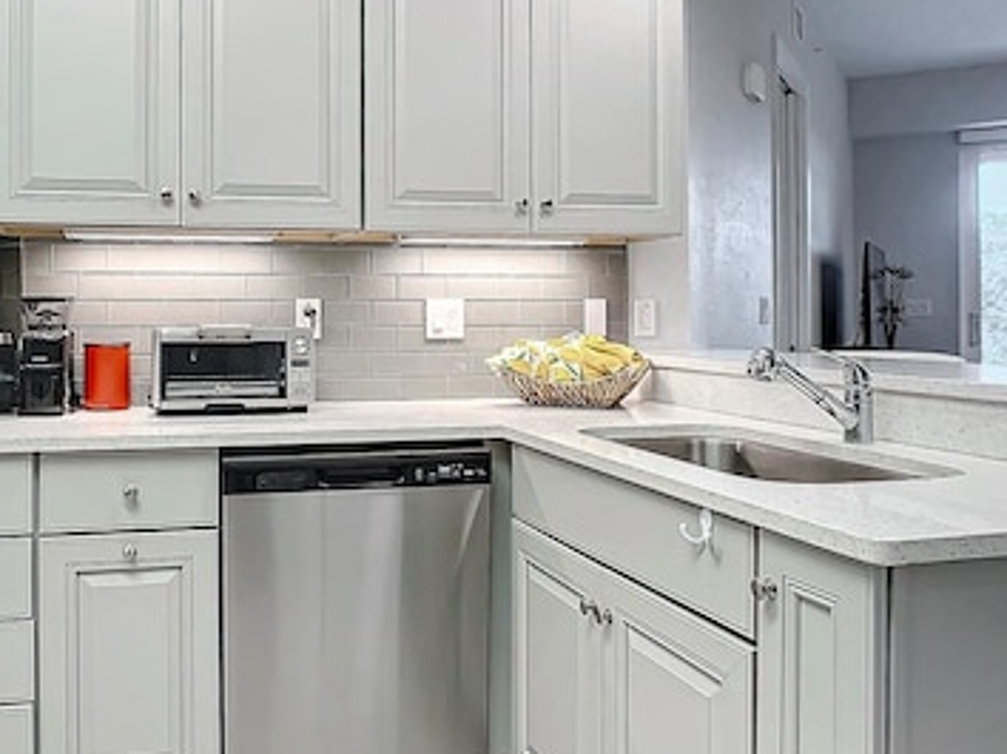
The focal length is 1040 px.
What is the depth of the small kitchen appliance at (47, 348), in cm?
256.6
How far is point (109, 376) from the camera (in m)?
2.69
